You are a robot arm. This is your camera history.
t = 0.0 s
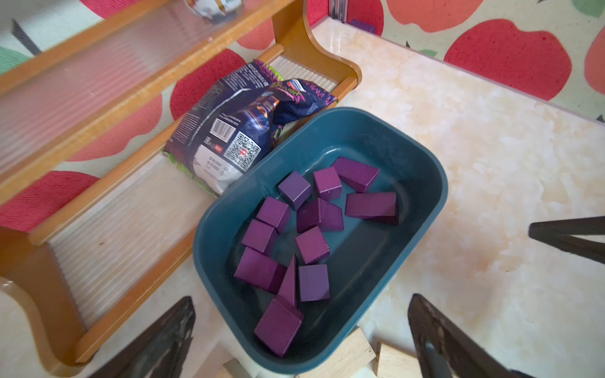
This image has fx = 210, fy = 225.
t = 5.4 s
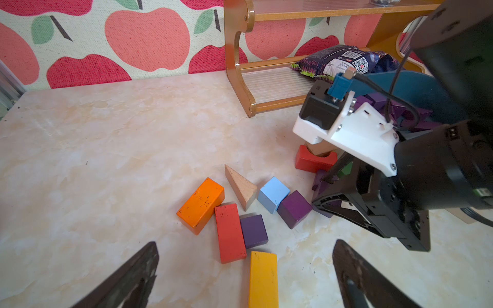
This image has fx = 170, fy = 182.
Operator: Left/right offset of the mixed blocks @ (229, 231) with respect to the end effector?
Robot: 17 millimeters left
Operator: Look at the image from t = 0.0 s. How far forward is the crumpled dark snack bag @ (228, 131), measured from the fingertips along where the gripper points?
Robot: 180 millimeters
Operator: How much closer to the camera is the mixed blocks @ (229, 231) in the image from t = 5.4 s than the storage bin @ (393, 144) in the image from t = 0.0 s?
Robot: 38 millimeters
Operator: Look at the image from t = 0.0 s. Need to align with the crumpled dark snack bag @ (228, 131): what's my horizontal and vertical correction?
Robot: 80 millimeters left, 29 millimeters up
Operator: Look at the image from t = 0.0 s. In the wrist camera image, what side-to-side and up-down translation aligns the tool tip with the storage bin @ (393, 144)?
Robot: 111 millimeters right, 16 millimeters up
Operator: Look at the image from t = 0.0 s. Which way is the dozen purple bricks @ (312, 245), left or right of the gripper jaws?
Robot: Right
